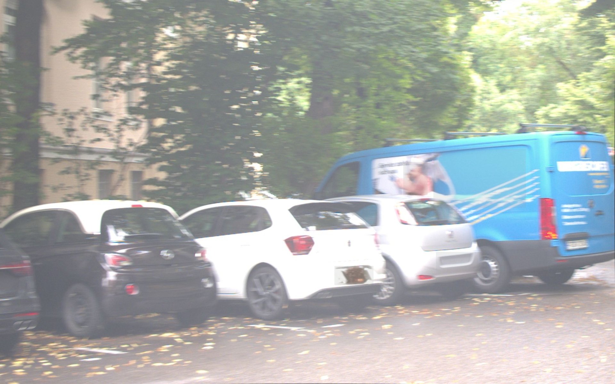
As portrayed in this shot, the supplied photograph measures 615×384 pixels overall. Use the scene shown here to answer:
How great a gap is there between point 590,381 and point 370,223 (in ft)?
17.4

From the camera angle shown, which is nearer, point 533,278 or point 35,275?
point 35,275

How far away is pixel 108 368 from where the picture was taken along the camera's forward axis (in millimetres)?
9451

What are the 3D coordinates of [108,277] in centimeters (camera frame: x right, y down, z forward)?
(-202, 91, 1126)

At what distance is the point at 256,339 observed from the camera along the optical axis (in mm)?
11131

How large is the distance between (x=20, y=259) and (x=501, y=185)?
26.4 ft

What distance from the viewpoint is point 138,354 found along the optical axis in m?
10.3

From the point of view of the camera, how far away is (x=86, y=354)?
10.6 metres

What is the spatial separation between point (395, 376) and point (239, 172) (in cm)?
929

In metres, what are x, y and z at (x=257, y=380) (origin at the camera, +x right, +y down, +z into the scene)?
(-0.38, 1.51, 8.67)

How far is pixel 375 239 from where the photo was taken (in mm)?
13338

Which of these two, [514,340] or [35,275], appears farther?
[514,340]

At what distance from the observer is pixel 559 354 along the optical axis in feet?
33.3

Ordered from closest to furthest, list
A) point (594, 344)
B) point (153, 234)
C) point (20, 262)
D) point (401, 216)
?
point (20, 262)
point (594, 344)
point (153, 234)
point (401, 216)

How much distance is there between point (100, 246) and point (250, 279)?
2.27m

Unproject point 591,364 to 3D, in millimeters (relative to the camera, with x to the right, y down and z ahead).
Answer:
(2495, 1526, 9561)

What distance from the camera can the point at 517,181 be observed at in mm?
15503

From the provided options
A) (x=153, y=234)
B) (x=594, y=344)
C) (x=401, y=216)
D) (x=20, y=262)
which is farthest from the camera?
(x=401, y=216)

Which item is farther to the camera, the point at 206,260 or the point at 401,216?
the point at 401,216

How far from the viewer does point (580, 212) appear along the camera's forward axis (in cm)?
1527

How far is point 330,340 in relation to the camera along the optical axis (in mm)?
10907

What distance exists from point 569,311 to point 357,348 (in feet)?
13.8

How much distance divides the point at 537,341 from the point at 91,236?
476cm
